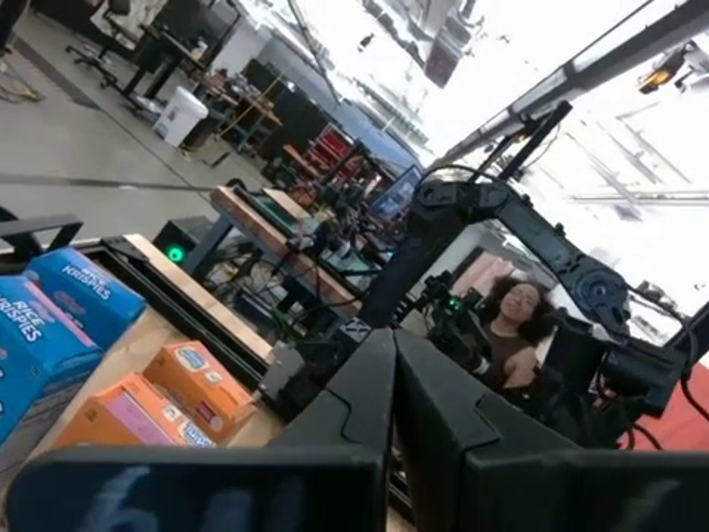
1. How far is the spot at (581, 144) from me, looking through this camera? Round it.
458 cm
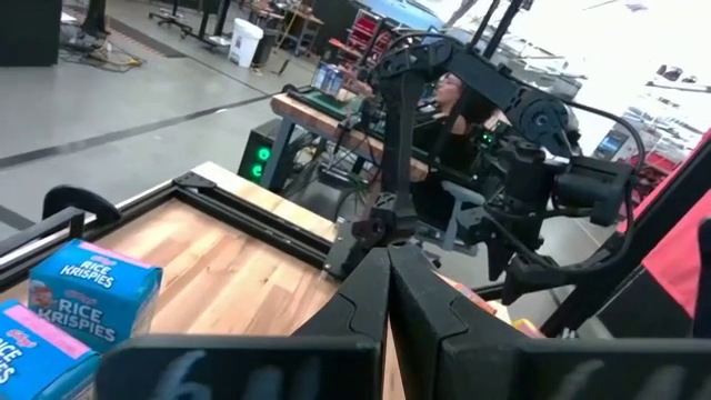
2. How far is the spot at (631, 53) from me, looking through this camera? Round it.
426 cm
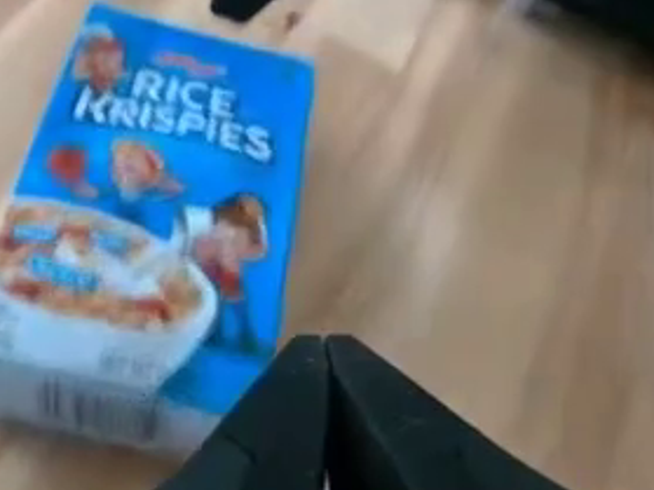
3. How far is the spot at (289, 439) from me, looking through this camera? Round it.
7 cm
